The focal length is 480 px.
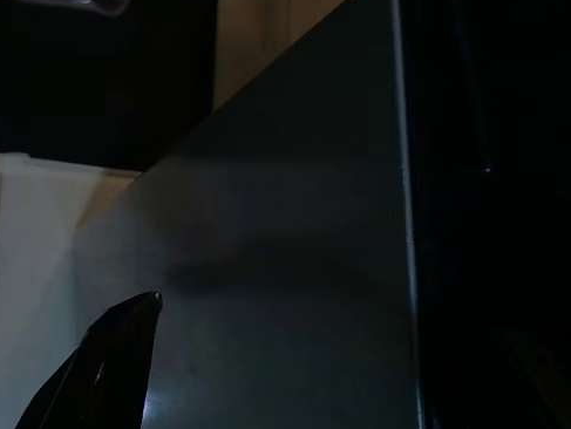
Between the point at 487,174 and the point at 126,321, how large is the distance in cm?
9.8

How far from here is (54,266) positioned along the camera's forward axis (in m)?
0.702

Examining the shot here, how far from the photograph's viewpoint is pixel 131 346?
0.090 m

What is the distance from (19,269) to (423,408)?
72.4 centimetres

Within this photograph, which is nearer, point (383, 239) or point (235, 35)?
point (383, 239)

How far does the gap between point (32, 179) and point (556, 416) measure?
772 millimetres

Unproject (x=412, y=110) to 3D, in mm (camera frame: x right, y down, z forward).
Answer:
(33, -27, 128)

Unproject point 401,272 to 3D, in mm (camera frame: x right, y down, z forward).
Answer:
(28, 14, 117)

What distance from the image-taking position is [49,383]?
2.95 inches

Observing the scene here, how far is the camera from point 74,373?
75mm

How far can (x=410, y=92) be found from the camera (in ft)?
0.425

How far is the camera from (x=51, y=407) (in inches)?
2.71

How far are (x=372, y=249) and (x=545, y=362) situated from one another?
0.053 m

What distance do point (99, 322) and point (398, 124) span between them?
0.294 feet

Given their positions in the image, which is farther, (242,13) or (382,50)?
(242,13)

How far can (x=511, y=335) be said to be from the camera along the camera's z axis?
88 mm

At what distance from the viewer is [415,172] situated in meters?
0.122

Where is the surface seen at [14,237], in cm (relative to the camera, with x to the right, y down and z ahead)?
(-40.4, 3.4, 68.2)

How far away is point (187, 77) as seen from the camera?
841mm

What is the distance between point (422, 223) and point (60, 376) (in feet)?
0.279

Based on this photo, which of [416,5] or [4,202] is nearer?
[416,5]
